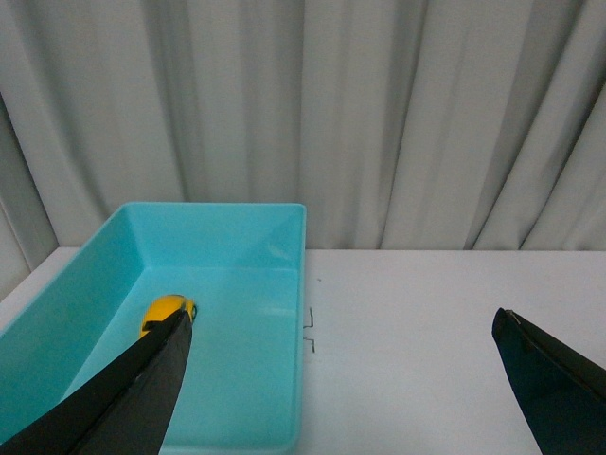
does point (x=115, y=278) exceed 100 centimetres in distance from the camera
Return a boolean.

false

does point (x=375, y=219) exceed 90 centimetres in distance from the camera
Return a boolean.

false

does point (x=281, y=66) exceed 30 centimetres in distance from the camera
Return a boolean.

true

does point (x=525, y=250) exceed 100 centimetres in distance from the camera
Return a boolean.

false

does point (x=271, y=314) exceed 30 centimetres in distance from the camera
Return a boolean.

true

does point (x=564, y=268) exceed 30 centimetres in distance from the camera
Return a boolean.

true

